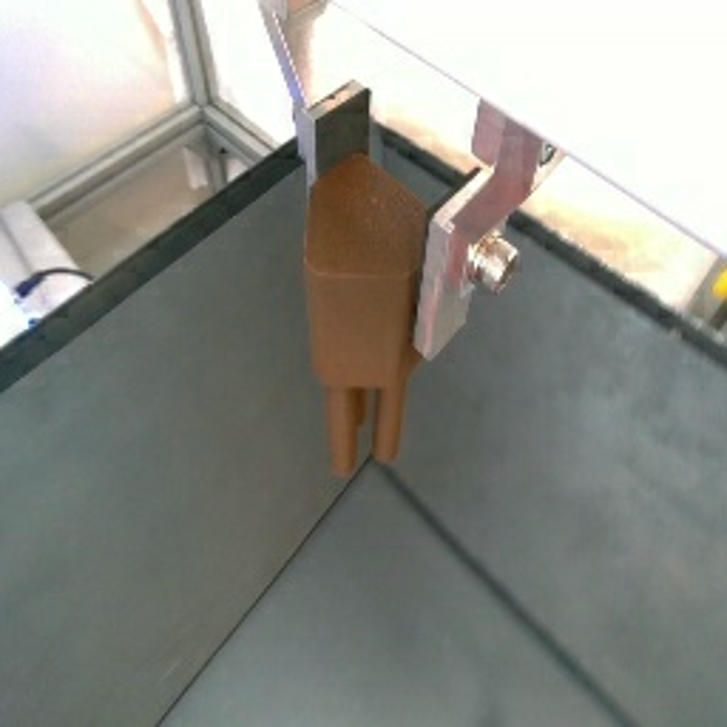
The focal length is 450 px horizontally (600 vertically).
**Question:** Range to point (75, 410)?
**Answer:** around 0.300 metres

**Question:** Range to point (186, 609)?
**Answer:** around 0.341 metres

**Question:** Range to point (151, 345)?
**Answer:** around 0.326 metres

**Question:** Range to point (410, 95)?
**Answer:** around 0.449 metres

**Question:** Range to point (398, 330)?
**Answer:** around 0.133 metres

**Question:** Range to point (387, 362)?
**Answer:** around 0.139 metres

